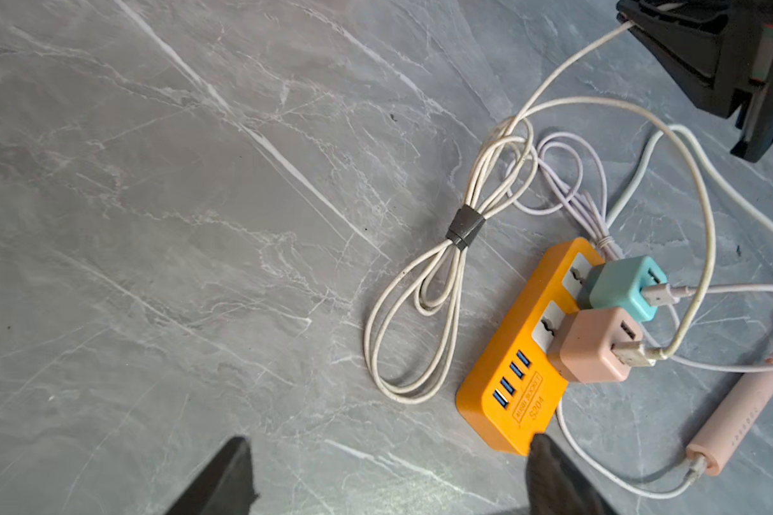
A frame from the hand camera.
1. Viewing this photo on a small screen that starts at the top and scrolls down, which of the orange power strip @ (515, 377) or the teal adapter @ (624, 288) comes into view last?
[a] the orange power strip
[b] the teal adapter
[a]
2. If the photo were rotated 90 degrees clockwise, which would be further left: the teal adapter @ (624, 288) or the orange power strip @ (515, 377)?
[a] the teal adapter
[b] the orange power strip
[b]
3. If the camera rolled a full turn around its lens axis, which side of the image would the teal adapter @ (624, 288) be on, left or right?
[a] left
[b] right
[b]
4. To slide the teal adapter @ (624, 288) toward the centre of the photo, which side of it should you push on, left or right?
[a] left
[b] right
[b]
